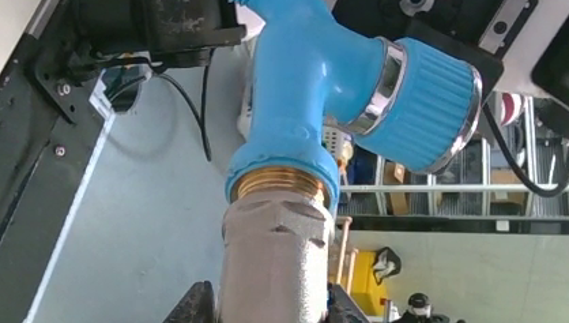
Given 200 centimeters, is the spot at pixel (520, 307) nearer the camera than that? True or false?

False.

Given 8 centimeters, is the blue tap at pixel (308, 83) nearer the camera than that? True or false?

False.

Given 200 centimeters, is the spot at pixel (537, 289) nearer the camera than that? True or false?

False.

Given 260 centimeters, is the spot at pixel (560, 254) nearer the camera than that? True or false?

False.

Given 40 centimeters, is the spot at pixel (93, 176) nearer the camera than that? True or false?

False.

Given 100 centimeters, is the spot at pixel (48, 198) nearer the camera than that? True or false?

True.

